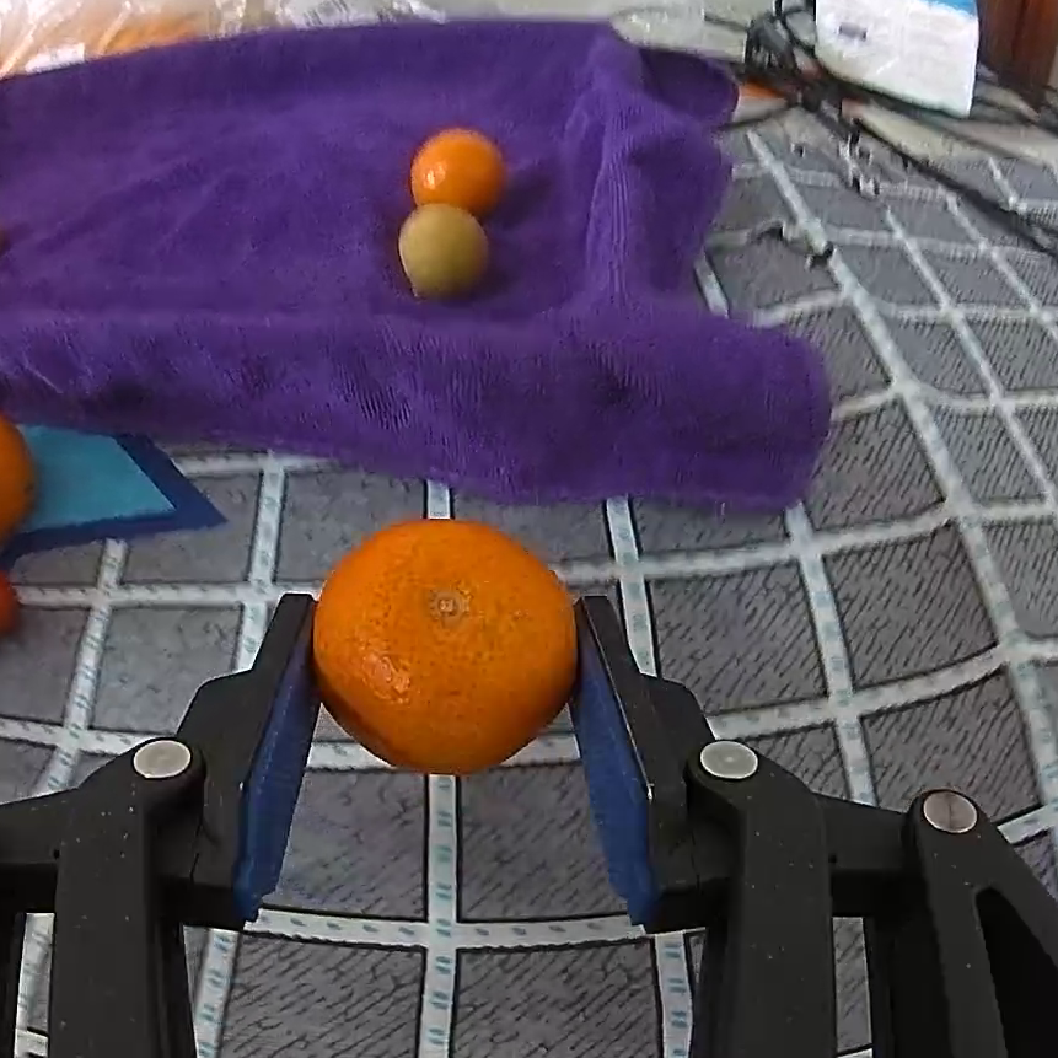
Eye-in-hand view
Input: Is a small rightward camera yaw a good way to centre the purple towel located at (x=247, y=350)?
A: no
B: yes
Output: A
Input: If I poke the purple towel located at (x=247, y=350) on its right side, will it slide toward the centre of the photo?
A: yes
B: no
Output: B
